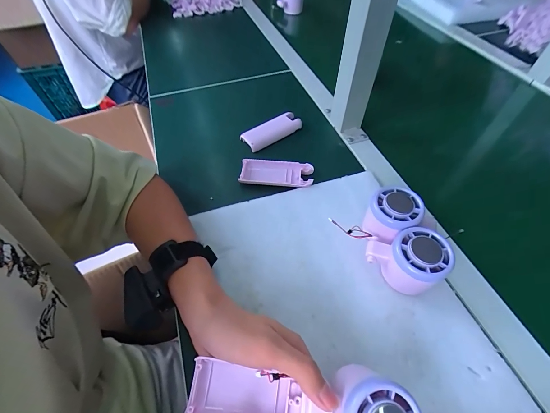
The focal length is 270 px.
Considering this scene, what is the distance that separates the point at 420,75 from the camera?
1.005 metres

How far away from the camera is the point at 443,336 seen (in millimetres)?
268

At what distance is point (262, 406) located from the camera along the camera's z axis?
208 mm

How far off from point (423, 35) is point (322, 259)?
731mm

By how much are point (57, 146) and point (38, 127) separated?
0.063 feet

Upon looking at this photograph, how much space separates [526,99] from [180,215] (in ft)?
2.398

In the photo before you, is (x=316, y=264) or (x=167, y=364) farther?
(x=167, y=364)

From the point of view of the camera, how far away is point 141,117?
672 mm

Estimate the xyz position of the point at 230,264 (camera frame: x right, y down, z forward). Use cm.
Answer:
(-5.2, 6.8, 32.0)

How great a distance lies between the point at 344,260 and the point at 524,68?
595mm

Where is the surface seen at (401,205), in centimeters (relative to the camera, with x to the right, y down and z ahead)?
(13.7, -0.1, 29.7)

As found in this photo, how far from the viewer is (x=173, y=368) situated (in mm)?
407

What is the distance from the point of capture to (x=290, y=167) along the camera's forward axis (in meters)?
0.412

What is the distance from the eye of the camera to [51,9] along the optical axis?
2.567ft

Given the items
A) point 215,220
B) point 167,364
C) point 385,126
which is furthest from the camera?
point 385,126

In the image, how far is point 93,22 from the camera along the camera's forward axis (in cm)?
73.7

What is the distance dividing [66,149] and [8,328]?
15.3cm

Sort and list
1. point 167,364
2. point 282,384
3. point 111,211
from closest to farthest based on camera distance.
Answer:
point 282,384 < point 111,211 < point 167,364

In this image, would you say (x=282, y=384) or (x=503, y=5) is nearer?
(x=282, y=384)

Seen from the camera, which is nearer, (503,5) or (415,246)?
(415,246)

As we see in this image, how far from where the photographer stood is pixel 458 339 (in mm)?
267

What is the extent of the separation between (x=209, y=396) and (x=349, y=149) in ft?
1.246

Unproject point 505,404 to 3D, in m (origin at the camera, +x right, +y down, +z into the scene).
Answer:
(0.201, 0.173, 0.239)
